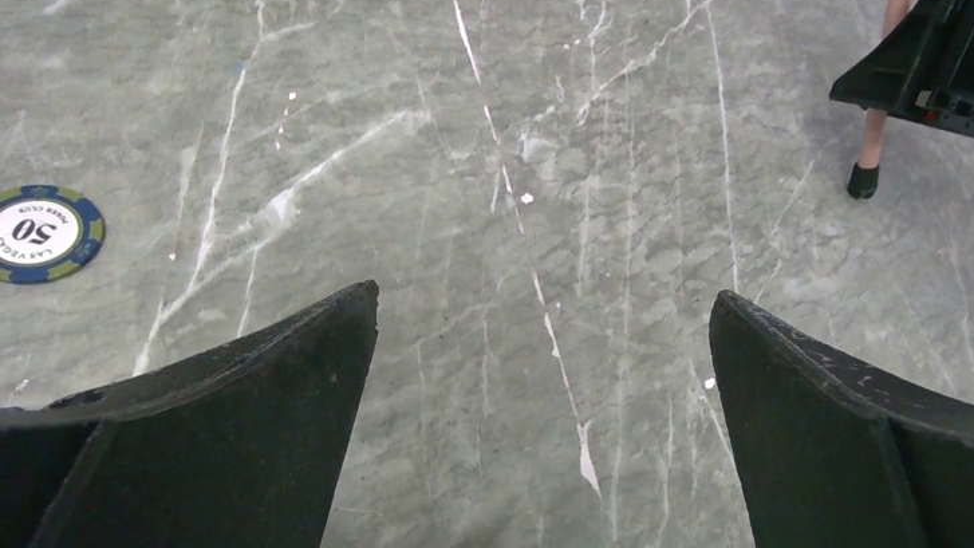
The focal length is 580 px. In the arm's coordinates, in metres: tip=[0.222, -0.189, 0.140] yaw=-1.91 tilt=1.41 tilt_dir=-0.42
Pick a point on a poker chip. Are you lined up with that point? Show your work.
Poker chip: at (44, 233)
Going straight down, the gripper lands at: (422, 399)
Error right in the image ≈ -0.150 m
Error up in the image ≈ 0.045 m
Image right, in the arm's axes = (cos(yaw), sin(yaw)) = (cos(-1.91), sin(-1.91)) = (-0.333, -0.943)
Image up, in the arm's axes = (-sin(yaw), cos(yaw)) = (0.943, -0.333)
Move = error right · image right + error up · image up = -0.150 · (-0.333, -0.943) + 0.045 · (0.943, -0.333) = (0.092, 0.126) m
Goal = tip + move = (0.222, -0.189) + (0.092, 0.126) = (0.314, -0.063) m
Length of the move = √(0.092² + 0.126²) = 0.156 m
Lined up (within 0.02 m)? 0.156 ≥ 0.02, so no
